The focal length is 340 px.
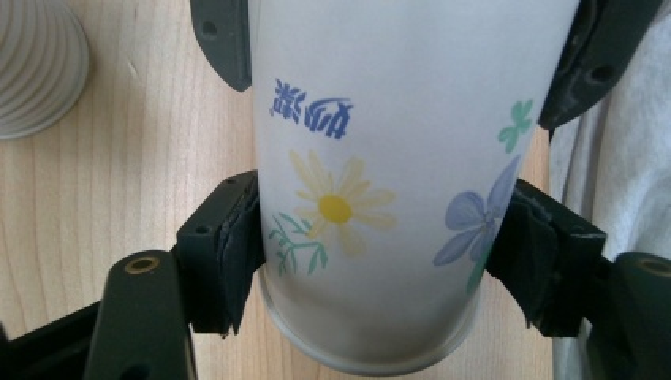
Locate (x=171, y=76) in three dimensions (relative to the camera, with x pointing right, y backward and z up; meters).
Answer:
(-0.076, -0.159, 0.053)

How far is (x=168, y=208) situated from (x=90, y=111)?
5.5 centimetres

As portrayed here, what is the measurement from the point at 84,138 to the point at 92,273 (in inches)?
2.35

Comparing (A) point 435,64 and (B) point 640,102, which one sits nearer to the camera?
(A) point 435,64

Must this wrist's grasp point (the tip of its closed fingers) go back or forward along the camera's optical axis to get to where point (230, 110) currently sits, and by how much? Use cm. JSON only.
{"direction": "forward", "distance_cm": 4.8}

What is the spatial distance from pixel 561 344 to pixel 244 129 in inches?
7.63

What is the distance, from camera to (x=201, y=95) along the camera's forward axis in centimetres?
16.0

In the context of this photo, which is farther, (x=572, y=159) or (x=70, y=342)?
(x=572, y=159)

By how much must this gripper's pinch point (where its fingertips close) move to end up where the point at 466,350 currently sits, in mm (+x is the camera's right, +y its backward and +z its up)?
(55, -55, -72)

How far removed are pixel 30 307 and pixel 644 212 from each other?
269mm

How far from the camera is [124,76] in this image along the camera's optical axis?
0.16 meters

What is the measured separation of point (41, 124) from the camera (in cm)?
14.7

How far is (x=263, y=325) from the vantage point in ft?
0.52

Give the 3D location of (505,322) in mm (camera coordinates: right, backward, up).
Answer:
(86, -172, -67)

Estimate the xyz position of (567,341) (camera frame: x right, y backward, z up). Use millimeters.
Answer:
(119, -175, -78)

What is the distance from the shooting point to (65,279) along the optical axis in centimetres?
14.7

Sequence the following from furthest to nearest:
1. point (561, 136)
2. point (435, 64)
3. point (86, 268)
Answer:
point (561, 136) > point (86, 268) > point (435, 64)

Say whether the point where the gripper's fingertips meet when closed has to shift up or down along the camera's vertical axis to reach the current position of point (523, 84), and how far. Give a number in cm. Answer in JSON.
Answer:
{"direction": "up", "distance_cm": 2.4}

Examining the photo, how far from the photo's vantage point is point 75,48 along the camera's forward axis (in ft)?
0.47

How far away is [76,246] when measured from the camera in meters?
0.15

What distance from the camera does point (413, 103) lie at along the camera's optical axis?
0.175 ft

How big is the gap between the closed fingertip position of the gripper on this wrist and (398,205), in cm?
5.1

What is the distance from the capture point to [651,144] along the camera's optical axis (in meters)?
0.15

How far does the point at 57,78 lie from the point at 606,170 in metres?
0.24

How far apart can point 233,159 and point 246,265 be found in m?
0.09

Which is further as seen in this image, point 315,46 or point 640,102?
point 640,102

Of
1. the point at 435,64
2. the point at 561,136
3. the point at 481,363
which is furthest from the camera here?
the point at 561,136
